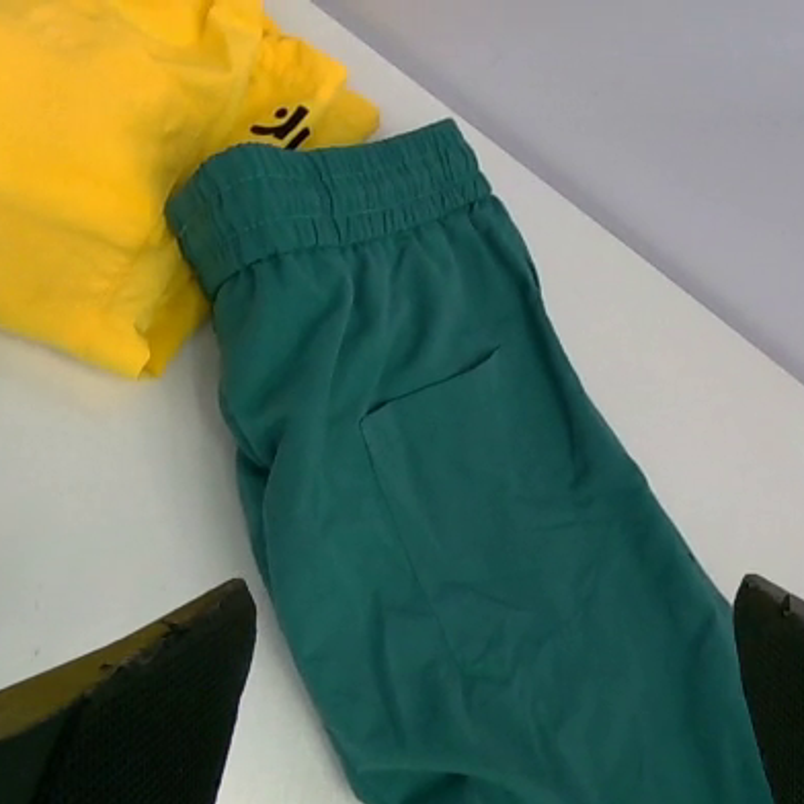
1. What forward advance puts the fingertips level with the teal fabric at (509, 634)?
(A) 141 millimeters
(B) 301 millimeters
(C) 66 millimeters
(A) 141 millimeters
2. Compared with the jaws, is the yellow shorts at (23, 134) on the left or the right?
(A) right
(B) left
(B) left
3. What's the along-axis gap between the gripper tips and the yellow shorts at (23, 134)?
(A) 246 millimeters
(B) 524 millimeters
(A) 246 millimeters
